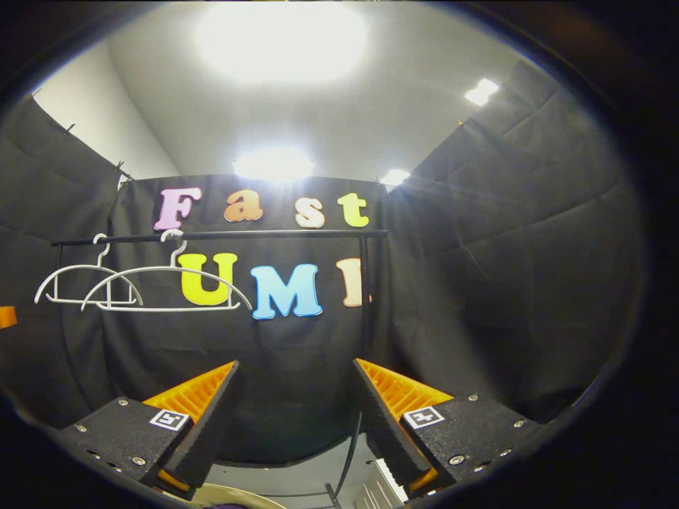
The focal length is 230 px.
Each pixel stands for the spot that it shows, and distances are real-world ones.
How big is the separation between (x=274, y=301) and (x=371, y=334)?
0.602m

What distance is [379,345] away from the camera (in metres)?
1.213

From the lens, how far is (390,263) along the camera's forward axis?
1.322 meters

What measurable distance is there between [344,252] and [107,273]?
55.52 inches

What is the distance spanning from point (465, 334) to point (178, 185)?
5.979ft

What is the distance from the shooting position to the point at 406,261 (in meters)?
1.257

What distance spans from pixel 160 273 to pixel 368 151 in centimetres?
287.2

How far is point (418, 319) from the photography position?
3.638 feet

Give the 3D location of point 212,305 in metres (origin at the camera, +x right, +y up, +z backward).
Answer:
(-0.639, -0.301, -0.995)

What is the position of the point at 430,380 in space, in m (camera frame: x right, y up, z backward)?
(0.477, -0.675, -0.879)

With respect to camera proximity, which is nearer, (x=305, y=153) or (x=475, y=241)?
(x=475, y=241)

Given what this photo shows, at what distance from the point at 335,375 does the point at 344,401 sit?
8.99 inches

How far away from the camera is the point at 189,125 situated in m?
1.656

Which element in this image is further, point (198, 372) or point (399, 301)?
point (399, 301)

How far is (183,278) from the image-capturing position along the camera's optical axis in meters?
0.987

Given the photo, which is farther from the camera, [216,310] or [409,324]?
[409,324]

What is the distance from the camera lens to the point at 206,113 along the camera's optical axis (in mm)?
1573

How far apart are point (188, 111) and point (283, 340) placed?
2.489m

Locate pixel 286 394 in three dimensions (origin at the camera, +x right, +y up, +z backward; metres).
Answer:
(-0.237, -0.838, -0.953)

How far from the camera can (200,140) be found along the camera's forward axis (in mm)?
1960

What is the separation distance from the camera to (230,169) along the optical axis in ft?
8.941
